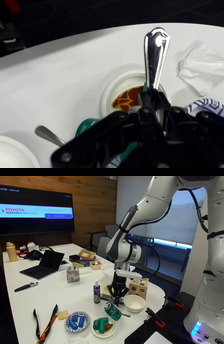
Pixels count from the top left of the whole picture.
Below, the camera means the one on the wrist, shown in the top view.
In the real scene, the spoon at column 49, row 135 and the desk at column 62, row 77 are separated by 0.111 m, point to point.
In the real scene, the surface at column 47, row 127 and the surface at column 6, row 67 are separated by 0.131 m, point to point.
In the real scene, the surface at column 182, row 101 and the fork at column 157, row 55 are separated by 0.280 m, point to point.
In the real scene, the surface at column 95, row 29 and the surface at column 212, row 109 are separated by 0.956 m, point to point.
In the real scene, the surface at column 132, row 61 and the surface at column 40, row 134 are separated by 0.231 m, point to point.
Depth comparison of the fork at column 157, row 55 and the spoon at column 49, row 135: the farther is the spoon.
